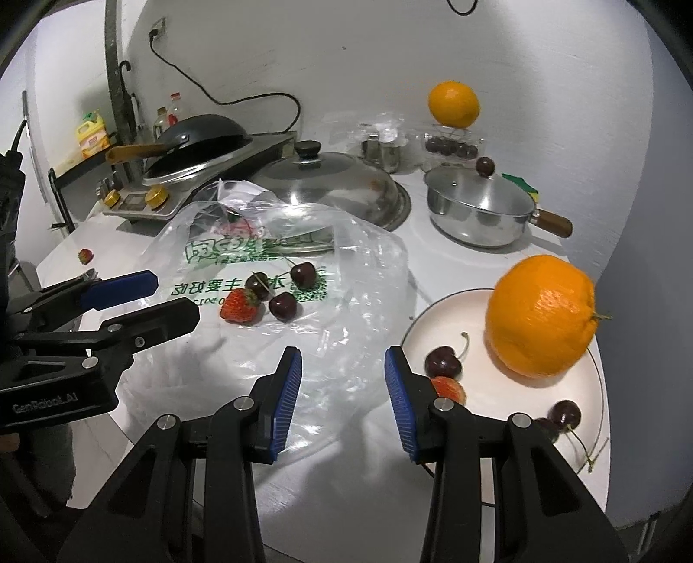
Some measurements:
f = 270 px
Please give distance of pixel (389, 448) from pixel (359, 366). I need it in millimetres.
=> 65
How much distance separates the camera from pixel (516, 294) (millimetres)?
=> 150
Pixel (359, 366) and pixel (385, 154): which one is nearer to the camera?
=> pixel (359, 366)
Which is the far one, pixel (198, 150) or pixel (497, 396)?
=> pixel (198, 150)
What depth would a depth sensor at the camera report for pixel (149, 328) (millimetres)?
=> 98
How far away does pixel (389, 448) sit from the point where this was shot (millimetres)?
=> 157
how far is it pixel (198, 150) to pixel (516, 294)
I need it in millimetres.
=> 617
